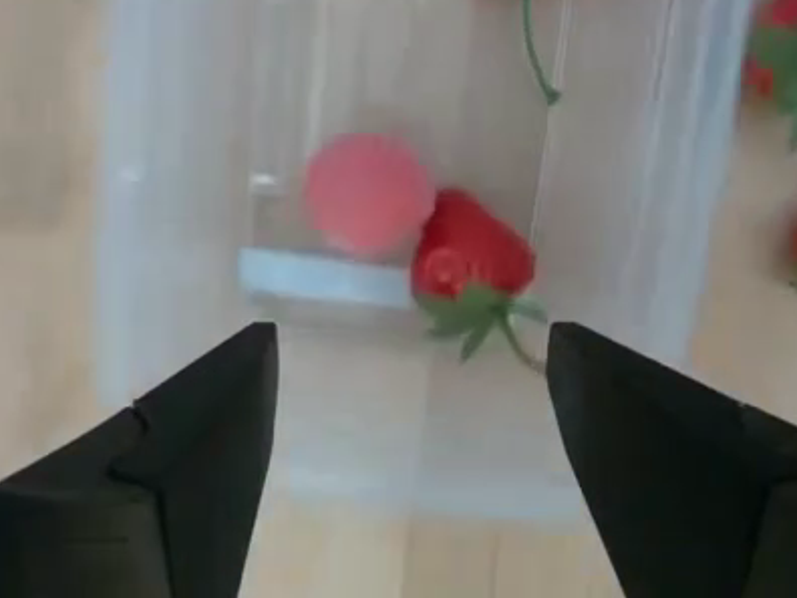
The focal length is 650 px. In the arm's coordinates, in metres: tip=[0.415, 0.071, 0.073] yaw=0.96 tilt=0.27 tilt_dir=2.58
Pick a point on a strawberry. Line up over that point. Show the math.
Strawberry: pixel (471, 252)
Where the gripper would land: (400, 288)
Gap right in the image ~ 0.015 m
Gap up in the image ~ 0.013 m
Image right, in the arm's axes = (cos(yaw), sin(yaw)) = (cos(0.96), sin(0.96)) = (0.574, 0.819)
Image up, in the arm's axes = (-sin(yaw), cos(yaw)) = (-0.819, 0.574)
Move = gap right * image right + gap up * image up = 0.015 * (0.574, 0.819) + 0.013 * (-0.819, 0.574) = (-0.002, 0.020) m
New position = tip + move = (0.415, 0.071) + (-0.002, 0.020) = (0.413, 0.091) m
Distance to move = sqrt((-0.002)**2 + 0.020**2) = 0.02010 m
Lined up already (within 0.02 m)? 0.02010 >= 0.02, so no
